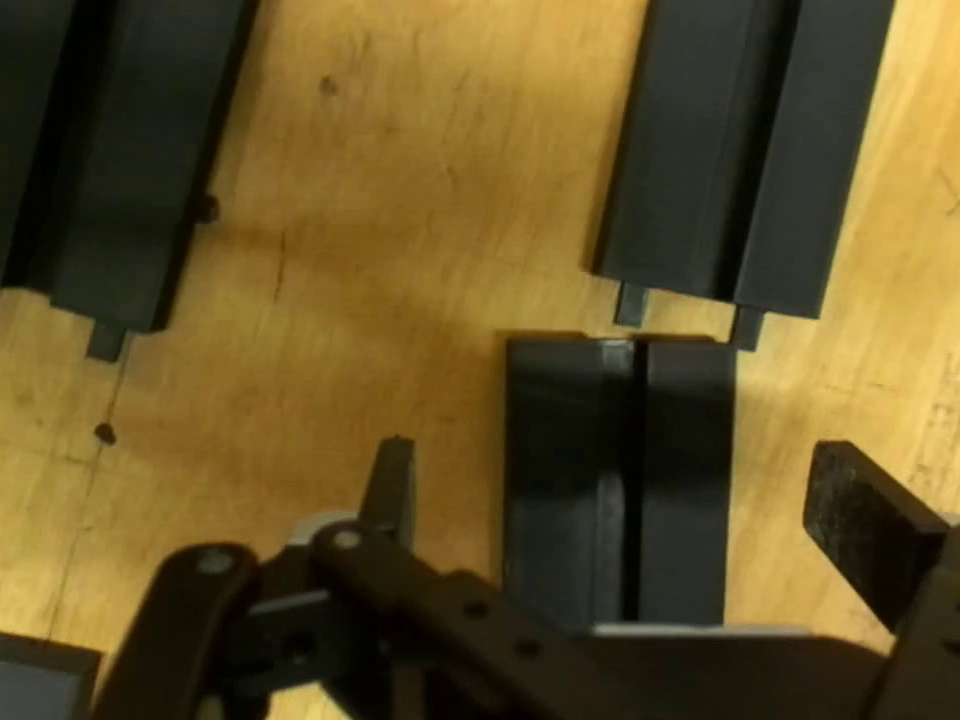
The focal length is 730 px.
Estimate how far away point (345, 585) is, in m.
0.104
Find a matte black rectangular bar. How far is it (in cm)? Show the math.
Position in the image: (839, 36)
Edges: (770, 141), (856, 161)
Size in pixels = sqrt((856 - 770)^2 + (161 - 141)^2) = 88 px
Real size: about 2.5 cm
Distance from the camera = focal length * real size / size in pixels = 730 * 2.5 / 88 = 20.7 cm
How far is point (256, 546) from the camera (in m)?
0.216
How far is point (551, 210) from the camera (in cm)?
21.2
